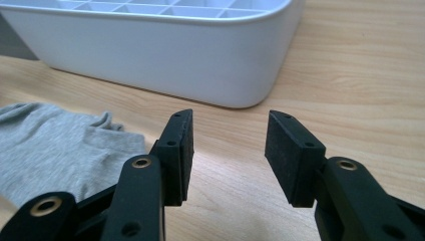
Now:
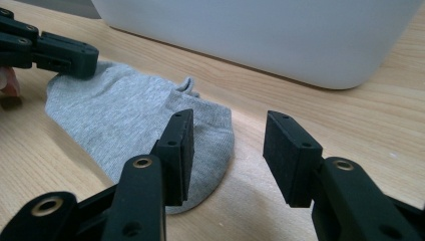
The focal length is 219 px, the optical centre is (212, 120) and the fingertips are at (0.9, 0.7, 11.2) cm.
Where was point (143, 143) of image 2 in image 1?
[60, 179]
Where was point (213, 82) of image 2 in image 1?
[138, 112]
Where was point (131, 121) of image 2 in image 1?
[53, 159]
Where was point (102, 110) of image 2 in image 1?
[24, 155]
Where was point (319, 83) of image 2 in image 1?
[228, 104]
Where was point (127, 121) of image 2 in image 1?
[49, 160]
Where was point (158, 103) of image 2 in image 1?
[80, 139]
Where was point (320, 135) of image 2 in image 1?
[223, 150]
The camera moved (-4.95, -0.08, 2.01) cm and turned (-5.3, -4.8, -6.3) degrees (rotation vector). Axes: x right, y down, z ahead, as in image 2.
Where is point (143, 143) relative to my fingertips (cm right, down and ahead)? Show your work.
Match in image 1: (60, 179)
Lens distortion: small
Without the rotation = (60, 179) rotated by (5.3, 4.8, 6.3) degrees = (84, 141)
Parallax in x = 84 - 143 = -59 px
Pixels from centre = 84 - 212 = -128 px
Depth = (focal length · move right - pixels from centre · move ahead) / parallax = (219 · (-4.95) - (-128) · 2.01) / (-59) = (-1084.05 - (-257.28)) / (-59) = -826.77 / (-59) = 14.0 cm
Right of the camera = (x - centre x) · depth / focal length = (143 - 212) · 14.0 / 219 = -4.4 cm
Down from the camera = (y - centre y) · depth / focal length = (143 - 120) · 14.0 / 219 = 1.5 cm
Offset = (right, down, depth) - fingertips = (-4.4, 1.5, 14.0) - (0.9, 0.7, 11.2) = (-5.3, 0.8, 2.8) cm
Is that point where the fingertips would close? no
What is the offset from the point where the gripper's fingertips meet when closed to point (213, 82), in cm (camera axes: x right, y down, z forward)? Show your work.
Match in image 1: (138, 112)
Lens distortion: small
Without the rotation = (138, 112) rotated by (5.3, 4.8, 6.3) degrees = (160, 85)
Parallax in x = 160 - 213 = -53 px
Pixels from centre = 160 - 212 = -52 px
Depth = (focal length · move right - pixels from centre · move ahead) / parallax = (219 · (-4.95) - (-52) · 2.01) / (-53) = (-1084.05 - (-104.52)) / (-53) = -979.53 / (-53) = 18.5 cm
Right of the camera = (x - centre x) · depth / focal length = (213 - 212) · 18.5 / 219 = 0.1 cm
Down from the camera = (y - centre y) · depth / focal length = (82 - 120) · 18.5 / 219 = -3.2 cm
Offset = (right, down, depth) - fingertips = (0.1, -3.2, 18.5) - (0.9, 0.7, 11.2) = (-0.8, -3.9, 7.3) cm
Is that point where the fingertips would close? no
